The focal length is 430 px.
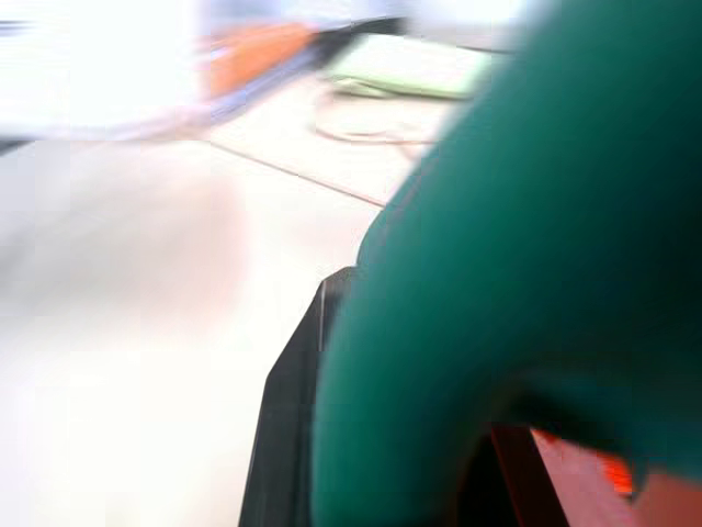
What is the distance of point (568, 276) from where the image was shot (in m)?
0.050

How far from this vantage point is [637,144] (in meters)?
0.046

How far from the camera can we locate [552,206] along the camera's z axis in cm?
4.9

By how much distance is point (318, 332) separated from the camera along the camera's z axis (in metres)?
0.071

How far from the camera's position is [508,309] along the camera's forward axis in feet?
0.174

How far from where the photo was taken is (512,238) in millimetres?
51

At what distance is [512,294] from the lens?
0.172 feet

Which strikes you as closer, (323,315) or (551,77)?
(551,77)

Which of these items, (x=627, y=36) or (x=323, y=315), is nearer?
(x=627, y=36)

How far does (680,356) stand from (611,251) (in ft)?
0.054

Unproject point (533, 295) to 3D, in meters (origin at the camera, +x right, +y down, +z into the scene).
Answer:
(0.023, 0.004, 0.052)

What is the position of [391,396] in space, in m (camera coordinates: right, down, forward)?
(0.006, 0.018, 0.059)

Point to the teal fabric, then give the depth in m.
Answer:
(517, 275), 0.052 m

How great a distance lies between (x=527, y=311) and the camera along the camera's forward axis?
5.3cm

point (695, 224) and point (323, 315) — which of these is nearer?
point (695, 224)

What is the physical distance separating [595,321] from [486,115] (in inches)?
1.13

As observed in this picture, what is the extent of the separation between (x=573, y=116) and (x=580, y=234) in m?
0.013
